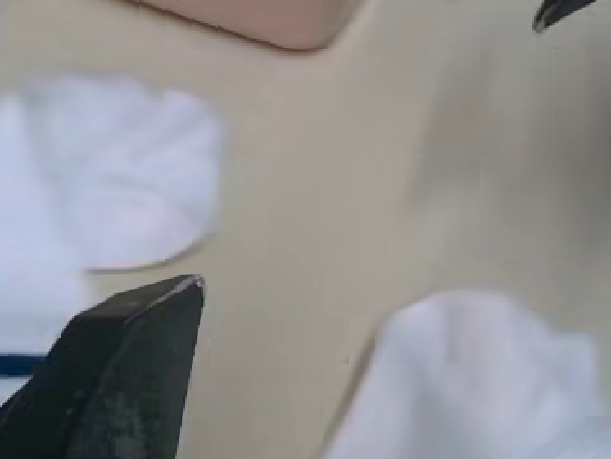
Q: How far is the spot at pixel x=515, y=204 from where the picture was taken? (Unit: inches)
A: The spot at pixel x=515, y=204 sits about 10.5 in away.
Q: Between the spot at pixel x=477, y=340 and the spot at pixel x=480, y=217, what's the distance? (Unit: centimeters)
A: Estimated: 6.3 cm.
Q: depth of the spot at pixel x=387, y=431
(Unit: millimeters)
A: 186 mm.
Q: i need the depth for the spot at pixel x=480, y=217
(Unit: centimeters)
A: It's 25.7 cm away.
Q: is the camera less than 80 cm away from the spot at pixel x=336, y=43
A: Yes.
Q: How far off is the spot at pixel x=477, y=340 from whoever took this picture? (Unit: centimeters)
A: Approximately 21.2 cm.
